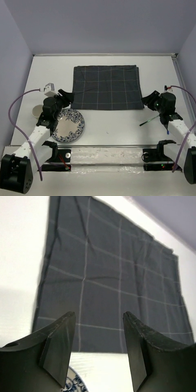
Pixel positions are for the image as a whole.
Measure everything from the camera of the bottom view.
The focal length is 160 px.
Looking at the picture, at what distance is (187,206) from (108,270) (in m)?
0.462

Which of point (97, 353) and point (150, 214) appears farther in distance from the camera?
point (150, 214)

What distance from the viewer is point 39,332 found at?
95 mm

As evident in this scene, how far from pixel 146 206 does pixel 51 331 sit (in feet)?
2.050

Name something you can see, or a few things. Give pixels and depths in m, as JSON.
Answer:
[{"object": "dinner table", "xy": [6, 257], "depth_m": 0.246}, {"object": "lilac wall", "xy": [186, 216], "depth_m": 0.616}, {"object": "dark grey checked cloth", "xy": [112, 277], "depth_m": 0.366}, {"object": "blue-patterned plate", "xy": [74, 384], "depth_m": 0.227}]

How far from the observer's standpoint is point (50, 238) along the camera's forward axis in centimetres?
30.0

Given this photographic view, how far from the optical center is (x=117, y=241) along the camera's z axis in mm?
415

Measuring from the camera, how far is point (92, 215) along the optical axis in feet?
1.260

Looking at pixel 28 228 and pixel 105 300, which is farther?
pixel 105 300

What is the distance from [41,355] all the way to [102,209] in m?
0.412

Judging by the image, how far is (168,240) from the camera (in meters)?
0.638

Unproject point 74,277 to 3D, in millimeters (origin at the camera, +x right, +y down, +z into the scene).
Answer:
(-44, -31, 303)

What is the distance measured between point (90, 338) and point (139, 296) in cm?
18.4

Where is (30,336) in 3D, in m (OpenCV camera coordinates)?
(-0.038, 0.023, 0.089)

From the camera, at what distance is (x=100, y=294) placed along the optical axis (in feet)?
1.080

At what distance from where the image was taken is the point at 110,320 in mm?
324

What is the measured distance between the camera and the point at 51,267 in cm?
28.1
